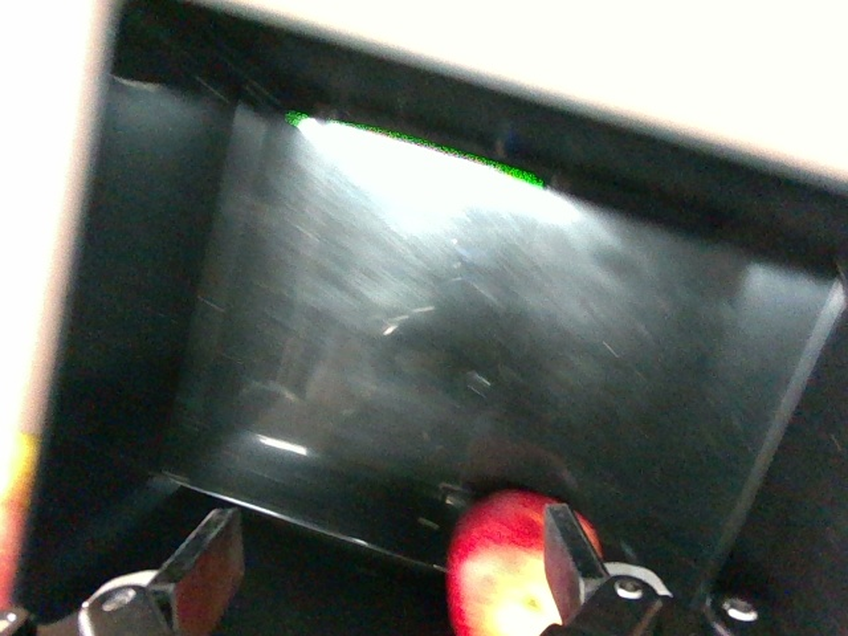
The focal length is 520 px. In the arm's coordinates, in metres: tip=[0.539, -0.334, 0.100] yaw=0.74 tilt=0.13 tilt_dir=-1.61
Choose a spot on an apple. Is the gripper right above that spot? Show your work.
Apple: at (498, 592)
Going straight down, the gripper lands at: (427, 404)
Gap right in the image ~ 0.036 m
Gap up in the image ~ -0.069 m
Image right, in the arm's axes = (cos(yaw), sin(yaw)) = (cos(0.74), sin(0.74)) = (0.738, 0.674)
Image up, in the arm's axes = (-sin(yaw), cos(yaw)) = (-0.674, 0.738)
Move = gap right * image right + gap up * image up = 0.036 * (0.738, 0.674) + (-0.069) * (-0.674, 0.738) = (0.073, -0.027) m
Target = tip + move = (0.539, -0.334) + (0.073, -0.027) = (0.612, -0.361) m
Distance to move = sqrt(0.073**2 + (-0.027)**2) = 0.078 m
Lined up (within 0.02 m)? 0.078 >= 0.02, so no
